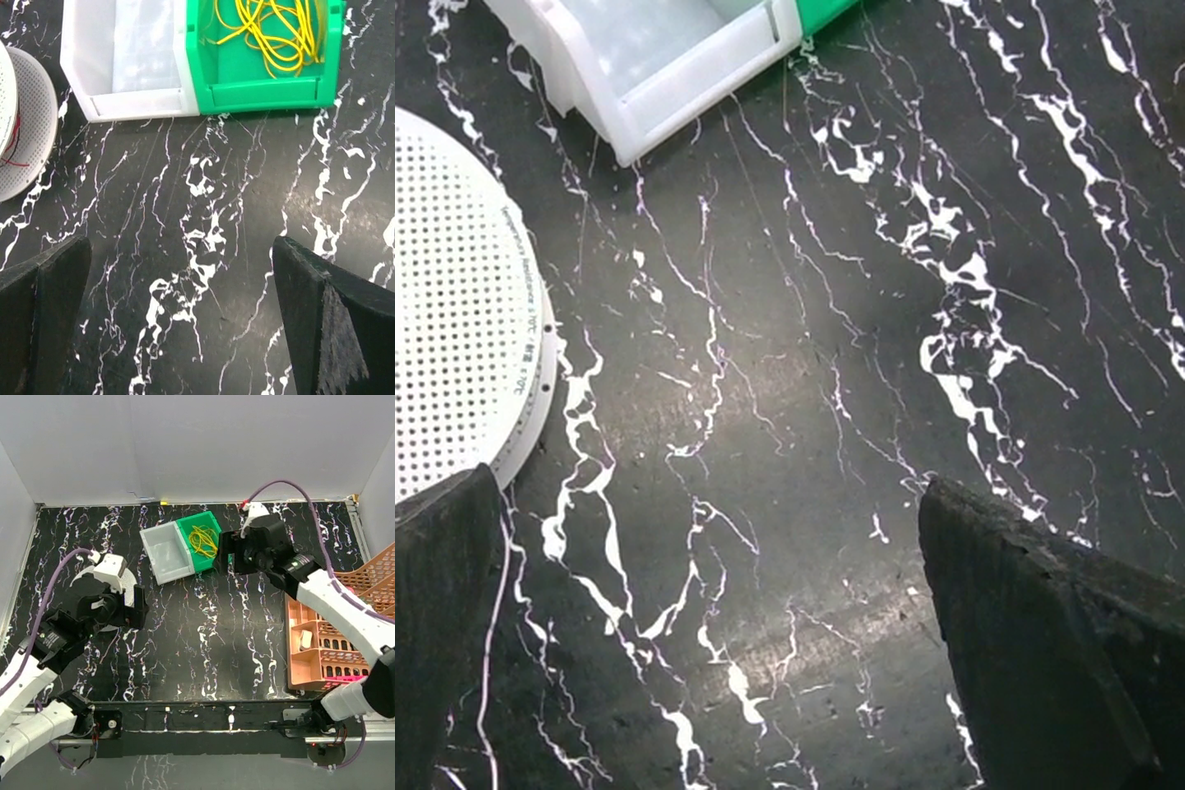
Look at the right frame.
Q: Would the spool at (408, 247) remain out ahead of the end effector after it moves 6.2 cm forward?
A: Yep
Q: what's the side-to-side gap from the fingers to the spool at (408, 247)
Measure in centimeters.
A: left 12.2
